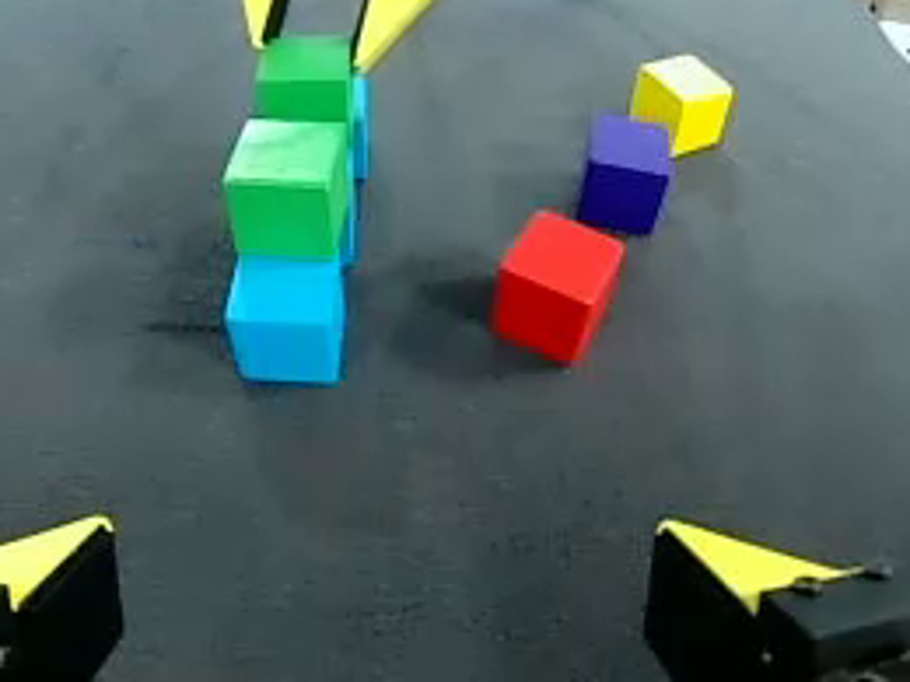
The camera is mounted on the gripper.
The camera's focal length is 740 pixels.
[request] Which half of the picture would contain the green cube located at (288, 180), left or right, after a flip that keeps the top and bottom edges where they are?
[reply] right
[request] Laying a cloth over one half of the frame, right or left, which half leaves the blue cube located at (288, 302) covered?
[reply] left
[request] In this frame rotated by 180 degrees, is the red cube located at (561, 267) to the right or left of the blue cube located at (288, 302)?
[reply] left
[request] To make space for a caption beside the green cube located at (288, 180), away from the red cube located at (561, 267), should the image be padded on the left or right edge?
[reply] left
